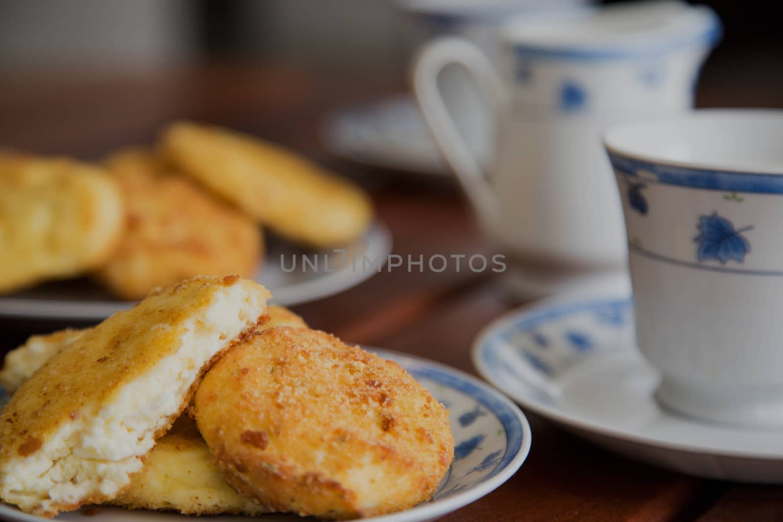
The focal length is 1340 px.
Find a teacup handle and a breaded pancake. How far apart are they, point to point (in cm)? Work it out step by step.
Teacup handle: pixel (445, 120), depth ≈ 52.0 cm
Breaded pancake: pixel (270, 184), depth ≈ 51.6 cm
Offset across the image ≈ 7.2 cm
Depth offset = 52.0 − 51.6 = 0.4 cm
Total distance = √(offset across the image² + depth offset²) = √(7.2² + 0.4²) = 7.2 cm
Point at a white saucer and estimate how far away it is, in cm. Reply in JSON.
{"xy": [385, 137], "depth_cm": 66.7}
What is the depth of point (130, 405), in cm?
32.4
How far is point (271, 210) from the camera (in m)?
0.506
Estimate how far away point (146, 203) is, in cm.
49.4
